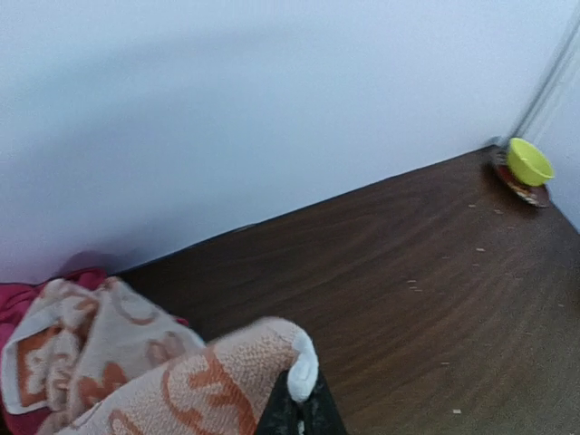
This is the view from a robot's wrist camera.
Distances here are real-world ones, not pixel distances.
Please determine how far apart the spot at pixel (314,25) and the spot at pixel (401,43) are. 104 mm
Check whether the spot at pixel (365,411) lies at a greater depth than the spot at pixel (263,45). Yes
The spot at pixel (227,420) from the spot at pixel (558,192), distance? 776 mm
Given the spot at pixel (558,192) and the spot at pixel (227,420), return the one closer to the camera. The spot at pixel (227,420)
Is it the case that the spot at pixel (314,25) is closer to the camera than the spot at pixel (401,43)? Yes
From the camera, how far is the spot at pixel (88,70)? 136 mm
